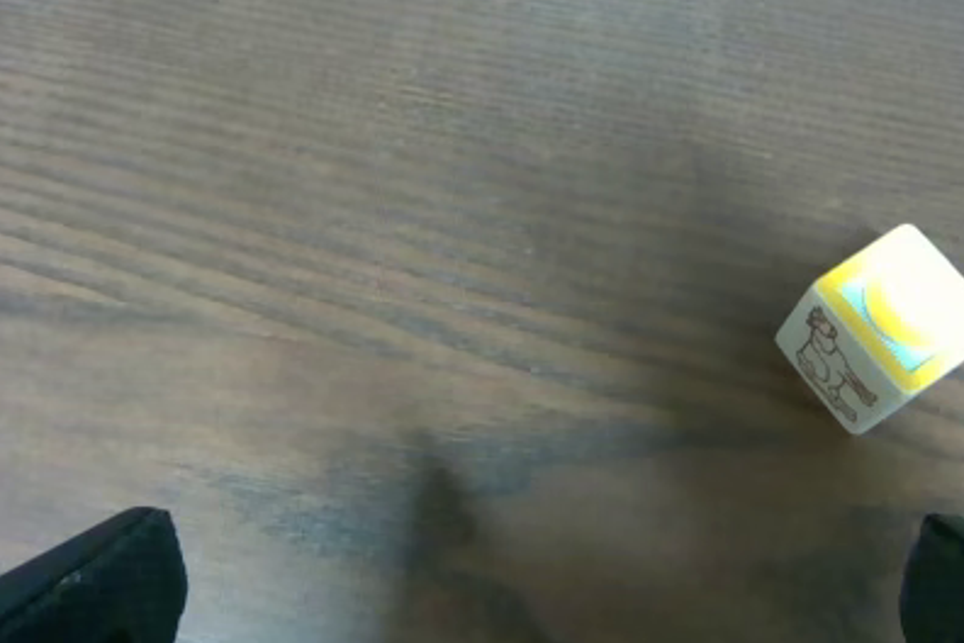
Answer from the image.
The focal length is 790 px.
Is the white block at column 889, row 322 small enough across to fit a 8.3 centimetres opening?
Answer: Yes.
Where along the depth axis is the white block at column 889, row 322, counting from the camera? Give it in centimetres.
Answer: 16.2 centimetres.
